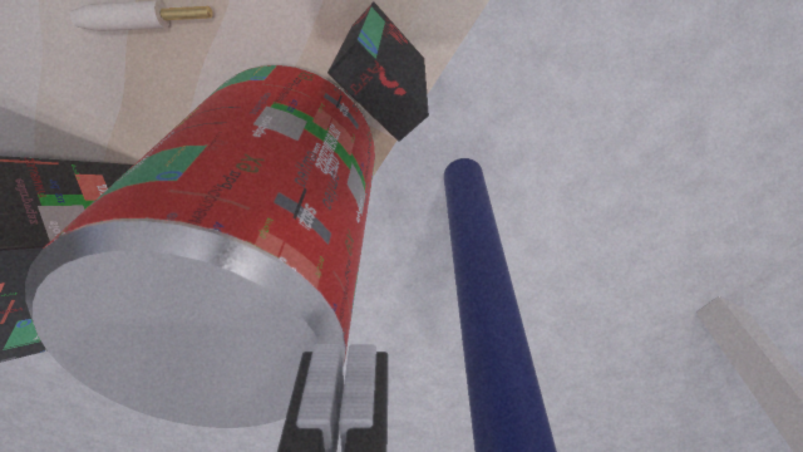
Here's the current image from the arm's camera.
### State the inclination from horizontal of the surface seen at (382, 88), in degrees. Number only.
0

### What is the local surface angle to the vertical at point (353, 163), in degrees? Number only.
0

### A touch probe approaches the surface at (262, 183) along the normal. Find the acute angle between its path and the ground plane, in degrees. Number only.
0

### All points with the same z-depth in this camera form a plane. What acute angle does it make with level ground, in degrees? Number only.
37

